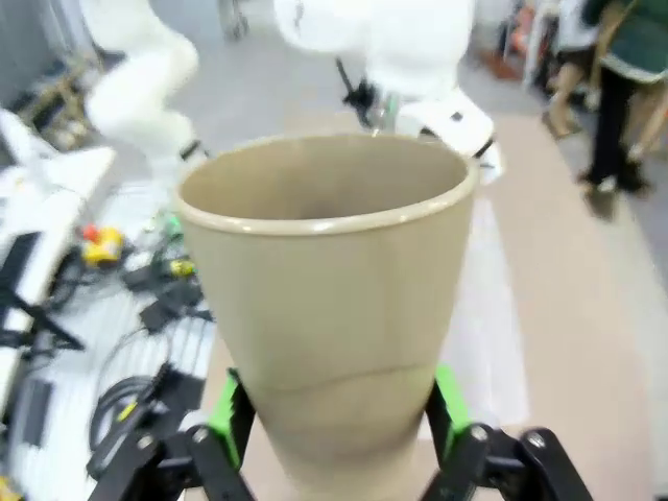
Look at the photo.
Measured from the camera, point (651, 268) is 138 cm away.
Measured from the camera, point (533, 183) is 60 cm away.
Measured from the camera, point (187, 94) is 263 cm away.
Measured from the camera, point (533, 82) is 229 cm away.
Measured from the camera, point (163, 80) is 54 cm away.
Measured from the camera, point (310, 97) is 236 cm away.
